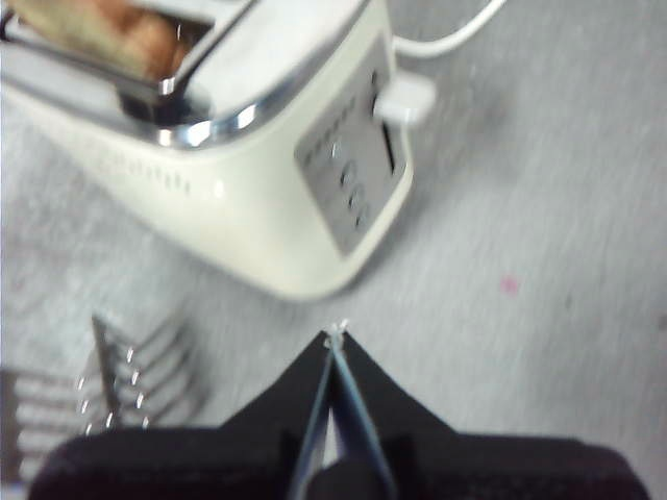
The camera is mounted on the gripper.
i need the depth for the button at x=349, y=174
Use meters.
0.263

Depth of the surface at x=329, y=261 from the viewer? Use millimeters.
297

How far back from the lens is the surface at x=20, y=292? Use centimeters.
42.3

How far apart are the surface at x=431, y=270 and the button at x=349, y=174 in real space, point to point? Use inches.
4.5

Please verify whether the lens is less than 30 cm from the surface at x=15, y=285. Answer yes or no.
No

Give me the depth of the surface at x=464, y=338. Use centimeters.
31.1

